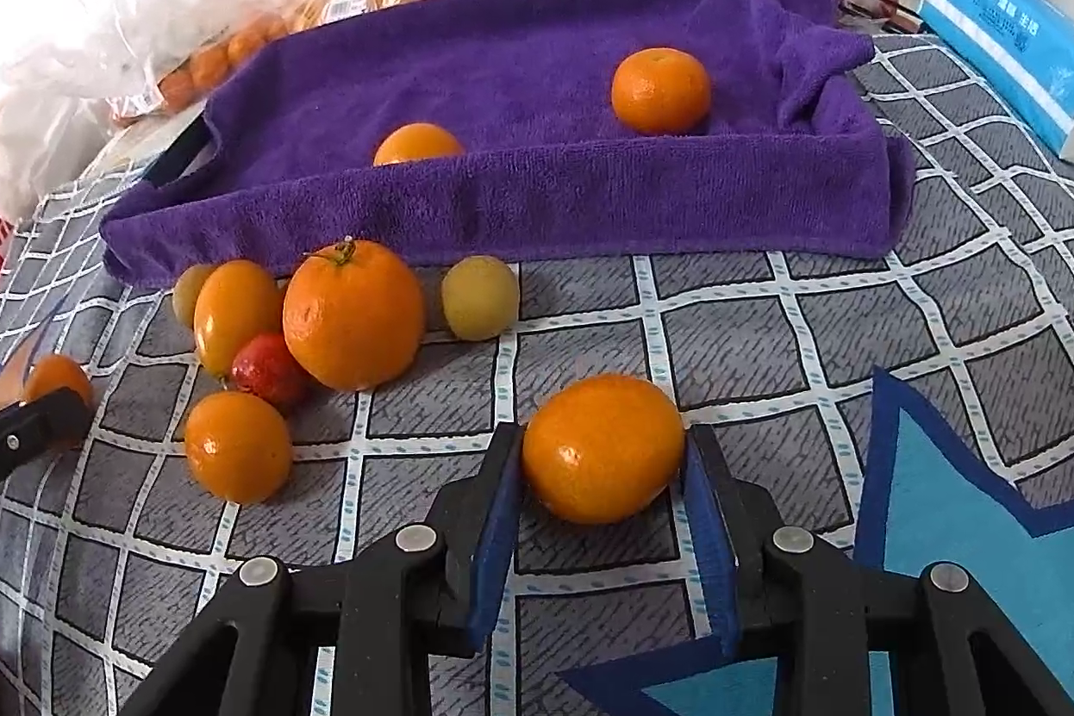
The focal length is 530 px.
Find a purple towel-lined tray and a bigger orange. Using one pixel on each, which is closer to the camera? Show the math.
Purple towel-lined tray: pixel (788, 166), depth ≈ 14.5 cm
Bigger orange: pixel (605, 446), depth ≈ 9.9 cm
Depths: 9.9 < 14.5
Closer to the camera: bigger orange
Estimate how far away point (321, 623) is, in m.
0.061
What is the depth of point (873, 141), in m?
0.142
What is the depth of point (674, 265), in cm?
16.3
